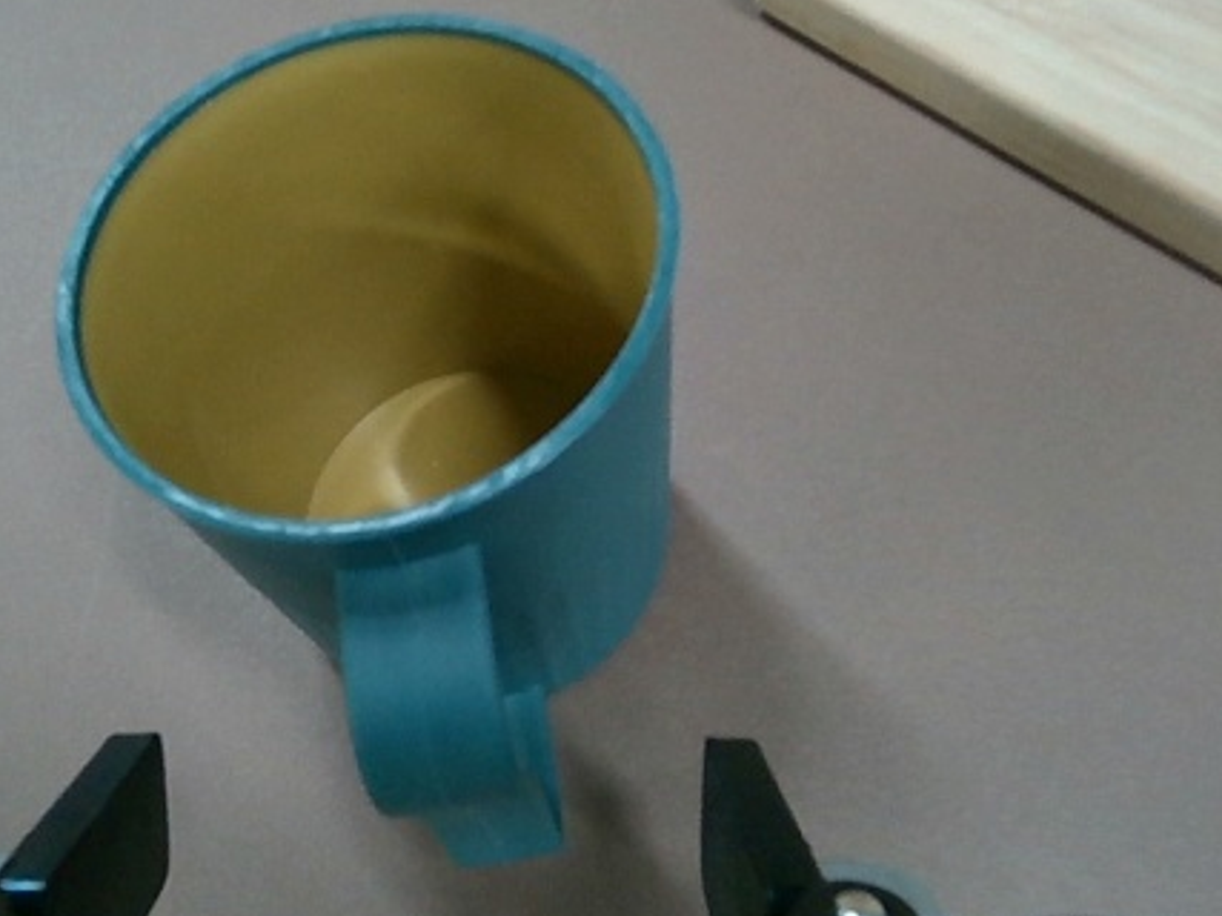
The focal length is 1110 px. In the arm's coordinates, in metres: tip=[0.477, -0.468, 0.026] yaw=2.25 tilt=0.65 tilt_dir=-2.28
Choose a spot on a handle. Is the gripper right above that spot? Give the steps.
Handle: pixel (450, 745)
Going straight down, the gripper lands at: (431, 818)
Offset right in the image ≈ 0.011 m
Offset up in the image ≈ -0.001 m
Image right, in the arm's axes = (cos(yaw), sin(yaw)) = (cos(2.25), sin(2.25)) = (-0.628, 0.778)
Image up, in the arm's axes = (-sin(yaw), cos(yaw)) = (-0.778, -0.628)
Move = offset right * image right + offset up * image up = 0.011 * (-0.628, 0.778) + (-0.001) * (-0.778, -0.628) = (-0.006, 0.009) m
Goal = tip + move = (0.477, -0.468) + (-0.006, 0.009) = (0.471, -0.459) m
Length of the move = sqrt((-0.006)^2 + 0.009^2) = 0.011 m
Lined up (within 0.02 m)? 0.011 < 0.02, so yes
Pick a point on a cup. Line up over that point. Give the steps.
Cup: pixel (367, 279)
Going straight down, the gripper lands at: (431, 818)
Offset right in the image ≈ -0.012 m
Offset up in the image ≈ 0.095 m
Image right, in the arm's axes = (cos(yaw), sin(yaw)) = (cos(2.25), sin(2.25)) = (-0.628, 0.778)
Image up, in the arm's axes = (-sin(yaw), cos(yaw)) = (-0.778, -0.628)
Move = offset right * image right + offset up * image up = -0.012 * (-0.628, 0.778) + 0.095 * (-0.778, -0.628) = (-0.066, -0.069) m
Goal = tip + move = (0.477, -0.468) + (-0.066, -0.069) = (0.411, -0.537) m
Length of the move = sqrt((-0.066)^2 + (-0.069)^2) = 0.095 m
Lined up before moving (within 0.02 m)? 0.095 >= 0.02, so no
